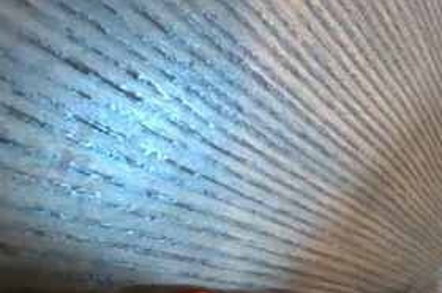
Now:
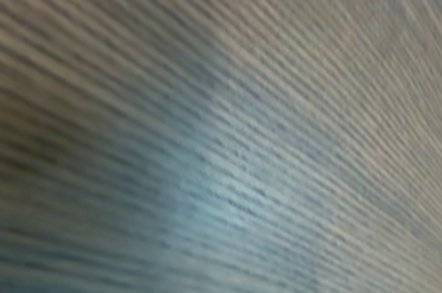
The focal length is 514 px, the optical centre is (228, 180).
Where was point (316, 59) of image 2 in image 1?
[386, 99]
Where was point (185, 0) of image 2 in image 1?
[273, 58]
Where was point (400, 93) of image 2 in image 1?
out of view
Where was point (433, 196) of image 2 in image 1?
out of view
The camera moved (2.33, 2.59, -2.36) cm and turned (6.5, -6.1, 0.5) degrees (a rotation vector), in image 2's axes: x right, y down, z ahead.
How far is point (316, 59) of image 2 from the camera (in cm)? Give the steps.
Match in image 1: (386, 99)
Lens distortion: small
With the camera's turn undone = (386, 99) rotated by (-6.5, 6.1, -0.5) degrees = (445, 154)
Parallax in x = 445 − 316 = 129 px
Pixels from centre = 445 − 228 = 217 px
Depth = (focal length × move right − pixels from centre × move ahead) ÷ parallax = (514 × 2.33 − 217 × (-2.36)) ÷ 129 = (1197.62 − (-512.12)) ÷ 129 = 1709.74 ÷ 129 = 13.3 cm
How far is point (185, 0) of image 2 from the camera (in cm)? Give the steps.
Match in image 1: (273, 58)
Lens distortion: small
With the camera's turn undone = (273, 58) rotated by (-6.5, 6.1, -0.5) degrees = (327, 116)
Parallax in x = 327 − 185 = 142 px
Pixels from centre = 327 − 228 = 99 px
Depth = (focal length × move right − pixels from centre × move ahead) ÷ parallax = (514 × 2.33 − 99 × (-2.36)) ÷ 142 = (1197.62 − (-233.64)) ÷ 142 = 1431.26 ÷ 142 = 10.1 cm
